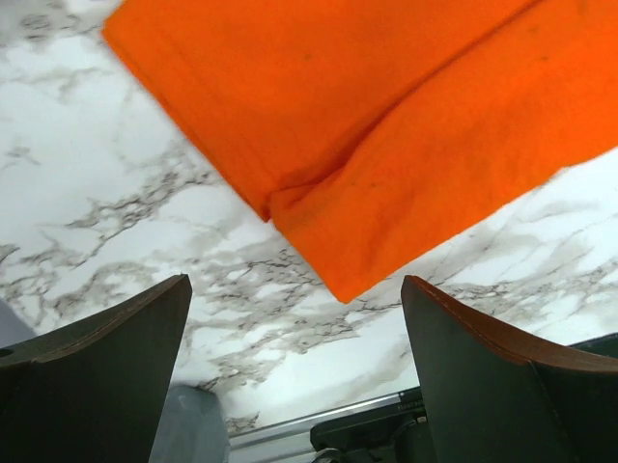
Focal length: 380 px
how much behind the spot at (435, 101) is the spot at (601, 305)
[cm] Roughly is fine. 7 centimeters
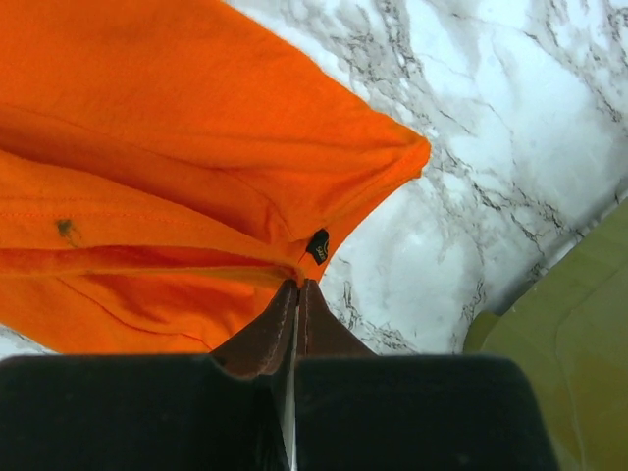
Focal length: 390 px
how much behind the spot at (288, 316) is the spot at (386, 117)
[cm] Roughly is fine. 10 centimeters
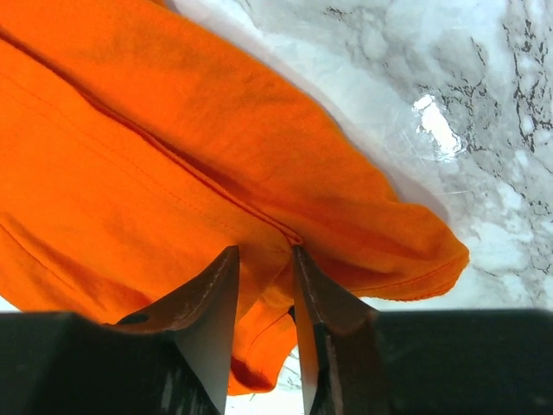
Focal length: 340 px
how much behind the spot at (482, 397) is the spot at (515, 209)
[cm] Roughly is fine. 11 centimeters
